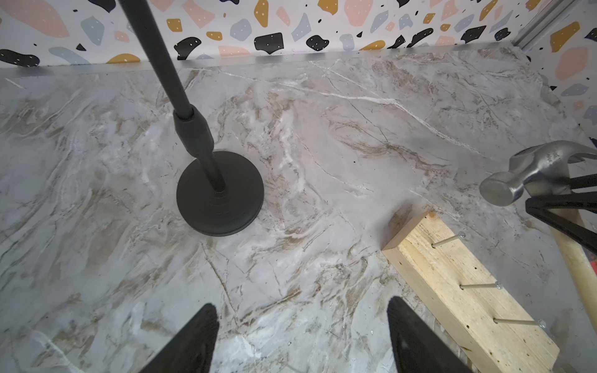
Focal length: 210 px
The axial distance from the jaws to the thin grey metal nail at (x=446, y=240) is 14.8cm.
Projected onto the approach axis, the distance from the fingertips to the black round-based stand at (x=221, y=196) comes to 17.7cm.
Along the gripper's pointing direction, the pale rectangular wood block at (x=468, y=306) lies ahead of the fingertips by 10.1cm.
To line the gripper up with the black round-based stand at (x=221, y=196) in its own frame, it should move 9.4cm left and 3.7cm down.
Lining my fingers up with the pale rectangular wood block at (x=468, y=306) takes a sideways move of 20.4cm right.
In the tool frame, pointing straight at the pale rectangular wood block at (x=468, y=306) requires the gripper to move down.
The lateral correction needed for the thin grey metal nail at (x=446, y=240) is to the right.
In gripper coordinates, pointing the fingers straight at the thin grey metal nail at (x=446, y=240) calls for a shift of 19.1cm right and 8.0cm down.
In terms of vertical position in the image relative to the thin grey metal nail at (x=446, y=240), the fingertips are further down.
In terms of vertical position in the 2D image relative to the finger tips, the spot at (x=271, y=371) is further down.
